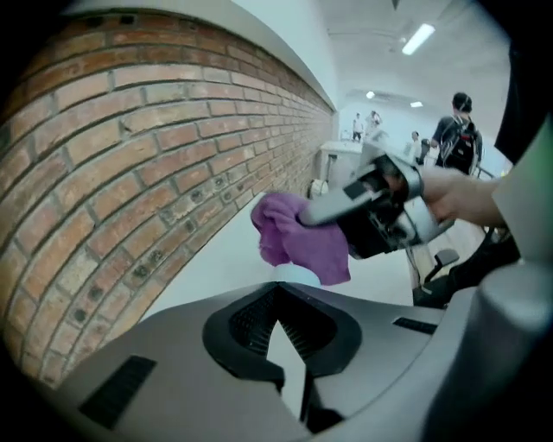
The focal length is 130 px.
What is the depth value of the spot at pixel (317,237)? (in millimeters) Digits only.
130

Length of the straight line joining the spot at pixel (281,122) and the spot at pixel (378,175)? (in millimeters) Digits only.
780

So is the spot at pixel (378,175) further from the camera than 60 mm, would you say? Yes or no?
Yes.

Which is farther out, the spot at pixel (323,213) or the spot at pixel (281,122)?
spot at pixel (281,122)

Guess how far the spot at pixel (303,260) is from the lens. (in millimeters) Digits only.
132

